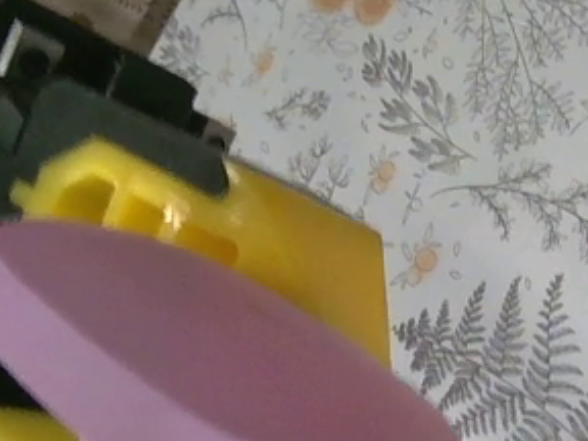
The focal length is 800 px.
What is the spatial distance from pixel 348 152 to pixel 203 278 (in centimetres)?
36.1

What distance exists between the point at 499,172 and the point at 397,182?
0.060 m

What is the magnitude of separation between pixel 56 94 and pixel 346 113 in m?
0.332

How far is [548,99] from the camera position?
36.2 cm

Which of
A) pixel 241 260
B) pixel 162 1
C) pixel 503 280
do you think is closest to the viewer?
pixel 241 260

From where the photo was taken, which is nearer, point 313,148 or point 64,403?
point 64,403

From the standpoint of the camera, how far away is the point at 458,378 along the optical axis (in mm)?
354

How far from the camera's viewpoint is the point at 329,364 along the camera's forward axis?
0.082 meters

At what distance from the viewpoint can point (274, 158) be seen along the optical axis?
0.488m

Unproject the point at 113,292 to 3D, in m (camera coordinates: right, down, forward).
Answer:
(-0.018, 0.007, 0.079)

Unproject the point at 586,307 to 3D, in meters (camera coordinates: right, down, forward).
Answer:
(0.120, 0.035, 0.321)

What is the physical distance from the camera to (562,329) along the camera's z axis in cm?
32.6

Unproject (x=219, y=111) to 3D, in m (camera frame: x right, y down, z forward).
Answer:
(-0.049, -0.071, 0.543)

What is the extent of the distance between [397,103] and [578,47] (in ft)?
0.333

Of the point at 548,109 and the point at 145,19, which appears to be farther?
the point at 145,19

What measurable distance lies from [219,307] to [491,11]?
35.0 cm

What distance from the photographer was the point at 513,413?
1.083 ft

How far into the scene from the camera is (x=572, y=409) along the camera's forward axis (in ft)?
1.024

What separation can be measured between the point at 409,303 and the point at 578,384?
0.097 m

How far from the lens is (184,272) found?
0.289ft

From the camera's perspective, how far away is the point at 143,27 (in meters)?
0.702

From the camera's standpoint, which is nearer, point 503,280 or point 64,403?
point 64,403

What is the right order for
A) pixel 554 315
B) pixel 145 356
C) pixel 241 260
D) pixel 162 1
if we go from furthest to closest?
pixel 162 1 → pixel 554 315 → pixel 241 260 → pixel 145 356
